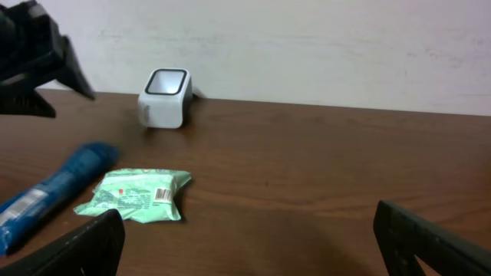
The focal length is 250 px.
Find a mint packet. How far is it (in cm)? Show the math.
Position in the image: (135, 191)
Edges: (130, 219), (133, 169)
Size in the image = sqrt((133 - 130)^2 + (219 - 169)^2) = 50 px
True size ≈ 6.5 cm
Depth = focal length * true size / size in the image = 250 * 6.5 / 50 = 32.5 cm
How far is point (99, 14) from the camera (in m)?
0.568
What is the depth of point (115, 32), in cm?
58.3
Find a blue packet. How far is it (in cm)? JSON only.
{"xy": [28, 207], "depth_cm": 27.7}
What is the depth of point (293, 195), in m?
0.346
